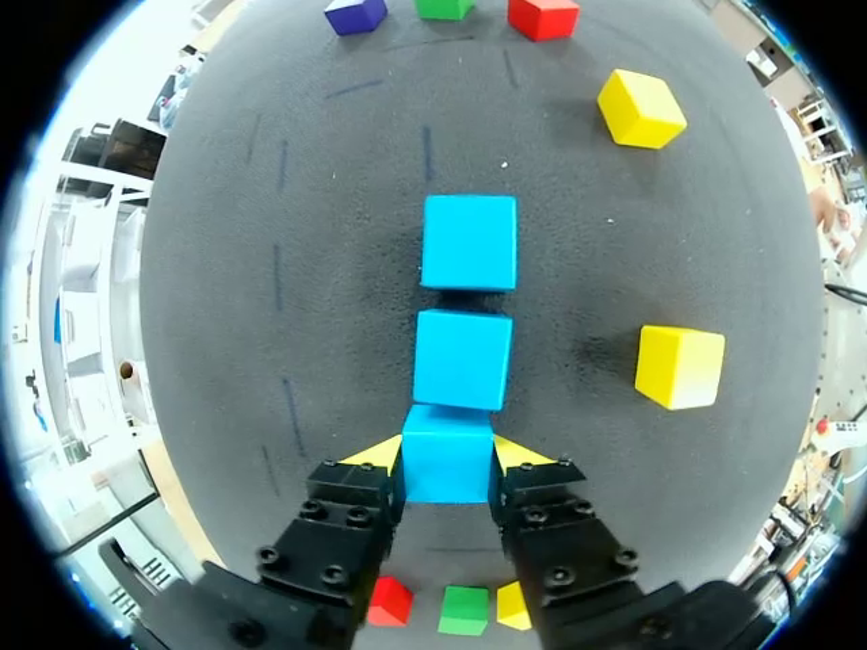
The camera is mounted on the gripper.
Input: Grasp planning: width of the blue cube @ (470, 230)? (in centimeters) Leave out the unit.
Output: 2.9
